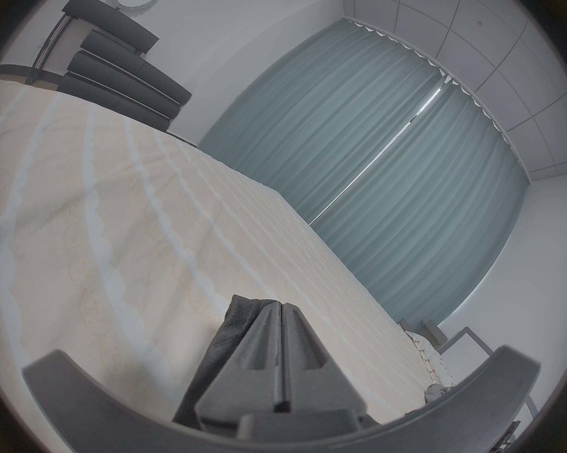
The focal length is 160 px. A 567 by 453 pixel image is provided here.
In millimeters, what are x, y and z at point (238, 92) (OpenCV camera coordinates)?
(-568, -1718, 1642)

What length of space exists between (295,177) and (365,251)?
924 millimetres

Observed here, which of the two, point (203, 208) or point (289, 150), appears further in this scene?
point (289, 150)

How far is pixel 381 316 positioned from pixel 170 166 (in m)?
0.997

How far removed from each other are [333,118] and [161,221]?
1747 mm

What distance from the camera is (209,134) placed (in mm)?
1850

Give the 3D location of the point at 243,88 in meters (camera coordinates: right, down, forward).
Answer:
(-0.502, -1.768, 1.621)

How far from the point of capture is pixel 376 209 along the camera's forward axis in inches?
50.46

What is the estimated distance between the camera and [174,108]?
1.235 m

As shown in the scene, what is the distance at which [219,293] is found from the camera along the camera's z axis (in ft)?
0.462

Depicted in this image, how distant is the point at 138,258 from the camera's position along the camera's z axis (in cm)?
9.8

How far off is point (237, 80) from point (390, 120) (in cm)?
177.2

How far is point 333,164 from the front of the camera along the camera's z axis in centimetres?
138.9

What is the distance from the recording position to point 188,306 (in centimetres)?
10.7

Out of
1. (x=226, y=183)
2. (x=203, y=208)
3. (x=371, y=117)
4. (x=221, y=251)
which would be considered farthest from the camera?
(x=371, y=117)

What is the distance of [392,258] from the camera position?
1239 millimetres

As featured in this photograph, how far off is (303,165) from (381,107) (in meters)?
1.020

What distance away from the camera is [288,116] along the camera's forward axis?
59.43 inches

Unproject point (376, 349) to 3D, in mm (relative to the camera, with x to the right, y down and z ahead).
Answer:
(227, 298, 298)

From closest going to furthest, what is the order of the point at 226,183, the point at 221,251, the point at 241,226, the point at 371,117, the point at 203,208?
the point at 221,251 → the point at 203,208 → the point at 241,226 → the point at 226,183 → the point at 371,117

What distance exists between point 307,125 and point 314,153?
1.075ft

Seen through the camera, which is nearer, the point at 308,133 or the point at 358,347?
the point at 358,347
